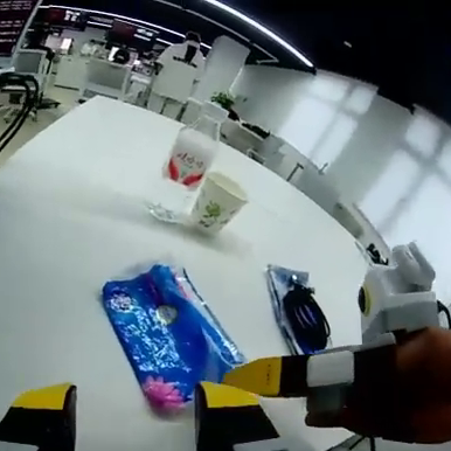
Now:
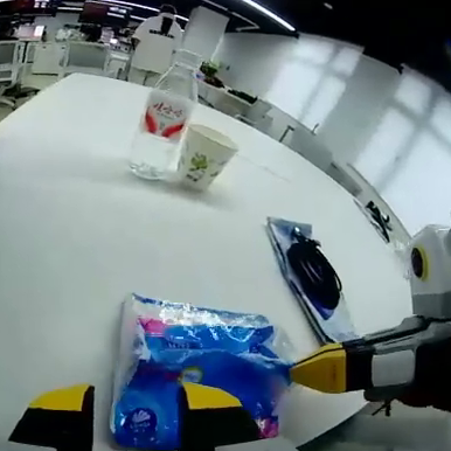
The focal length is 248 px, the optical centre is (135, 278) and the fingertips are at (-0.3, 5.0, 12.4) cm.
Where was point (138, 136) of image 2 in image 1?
[159, 180]
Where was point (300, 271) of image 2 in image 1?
[293, 317]
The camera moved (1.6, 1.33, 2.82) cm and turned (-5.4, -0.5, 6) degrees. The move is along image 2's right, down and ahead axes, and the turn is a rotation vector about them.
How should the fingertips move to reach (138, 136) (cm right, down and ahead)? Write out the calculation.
Same point in image 1: (159, 180)
Lens distortion: too large to triangulate
Depth by eye ≈ 26.7 cm
Right of the camera ≈ 0.3 cm
Down from the camera ≈ -17.4 cm
Offset = (right, down, depth) - fingertips = (0.3, -17.4, 26.7) - (-0.3, 5.0, 12.4) = (0.6, -22.4, 14.3) cm
Is that point where the fingertips would close? no
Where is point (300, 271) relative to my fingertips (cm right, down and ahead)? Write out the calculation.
Same point in image 1: (293, 317)
Lens distortion: too large to triangulate
Depth by eye ≈ 26.6 cm
Right of the camera ≈ 21.0 cm
Down from the camera ≈ -0.9 cm
Offset = (right, down, depth) - fingertips = (21.0, -0.9, 26.6) - (-0.3, 5.0, 12.4) = (21.3, -5.9, 14.2) cm
Is that point where the fingertips would close? no
